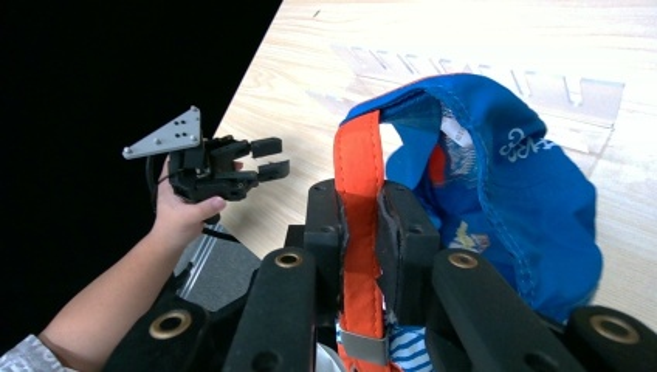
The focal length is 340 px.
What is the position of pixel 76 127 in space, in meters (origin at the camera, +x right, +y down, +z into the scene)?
(-0.762, -0.180, 1.015)

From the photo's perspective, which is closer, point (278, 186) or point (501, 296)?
point (501, 296)

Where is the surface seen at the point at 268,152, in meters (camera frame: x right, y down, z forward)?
(-0.077, -0.045, 0.443)

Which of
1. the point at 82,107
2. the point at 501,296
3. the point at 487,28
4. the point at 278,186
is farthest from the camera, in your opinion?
the point at 82,107

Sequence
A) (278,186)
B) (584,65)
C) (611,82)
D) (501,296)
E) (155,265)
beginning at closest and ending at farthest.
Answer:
(501,296), (611,82), (584,65), (155,265), (278,186)

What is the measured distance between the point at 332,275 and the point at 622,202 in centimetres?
29.4

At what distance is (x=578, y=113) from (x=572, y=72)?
0.05m

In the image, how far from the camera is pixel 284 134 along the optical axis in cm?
51.7

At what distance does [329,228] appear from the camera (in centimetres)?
8.0

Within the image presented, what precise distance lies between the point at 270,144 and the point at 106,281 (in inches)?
10.54

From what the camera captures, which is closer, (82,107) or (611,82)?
(611,82)

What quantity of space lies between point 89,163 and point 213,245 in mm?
629

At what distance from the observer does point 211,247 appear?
1.54 m

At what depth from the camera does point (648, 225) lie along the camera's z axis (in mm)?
250

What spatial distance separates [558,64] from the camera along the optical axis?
0.32 metres

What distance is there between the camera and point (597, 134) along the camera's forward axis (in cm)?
28.2

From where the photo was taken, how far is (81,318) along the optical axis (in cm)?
39.9

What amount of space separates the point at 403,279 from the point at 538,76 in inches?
10.11

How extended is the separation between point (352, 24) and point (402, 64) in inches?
6.79

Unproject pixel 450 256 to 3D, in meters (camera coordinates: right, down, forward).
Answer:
(0.027, 0.015, 0.074)

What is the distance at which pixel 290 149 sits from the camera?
498 millimetres

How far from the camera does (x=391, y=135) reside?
0.40 metres

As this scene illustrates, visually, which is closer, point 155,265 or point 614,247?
point 614,247
